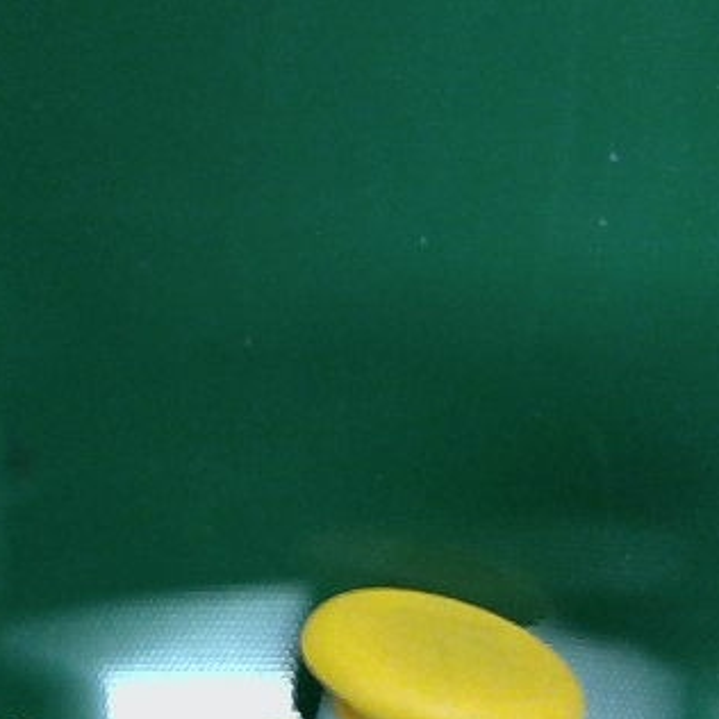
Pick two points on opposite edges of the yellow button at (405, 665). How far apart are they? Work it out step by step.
Real size ≈ 3.8 cm
Endpoints: (303, 643), (583, 704)
Apparent size = sqrt((583 - 303)^2 + (704 - 643)^2) = 287 px
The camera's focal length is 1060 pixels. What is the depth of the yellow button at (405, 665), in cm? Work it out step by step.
Distance = focal length * real size / apparent size = 1060 * 3.8 / 287 = 14.0 cm
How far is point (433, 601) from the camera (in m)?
0.15
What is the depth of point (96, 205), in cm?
14.3
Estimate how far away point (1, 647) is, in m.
0.15
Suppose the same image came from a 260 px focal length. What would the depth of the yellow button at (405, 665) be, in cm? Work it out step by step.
Distance = focal length * real size / apparent size = 260 * 3.8 / 287 = 3.4 cm
